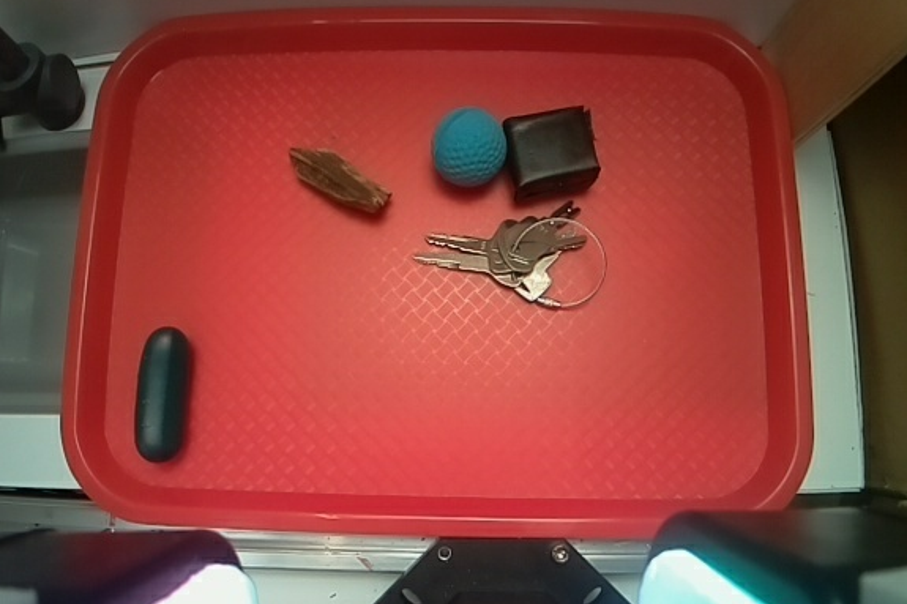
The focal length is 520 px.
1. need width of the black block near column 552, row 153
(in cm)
approximately 4.7 centimeters
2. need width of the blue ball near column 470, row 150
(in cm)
approximately 4.0 centimeters
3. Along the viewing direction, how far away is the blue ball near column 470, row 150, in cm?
approximately 26.9 centimeters
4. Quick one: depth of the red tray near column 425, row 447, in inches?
approximately 11.2 inches
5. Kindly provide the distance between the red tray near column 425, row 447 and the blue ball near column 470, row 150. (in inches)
approximately 6.3 inches
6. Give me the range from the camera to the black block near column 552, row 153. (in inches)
approximately 11.0 inches
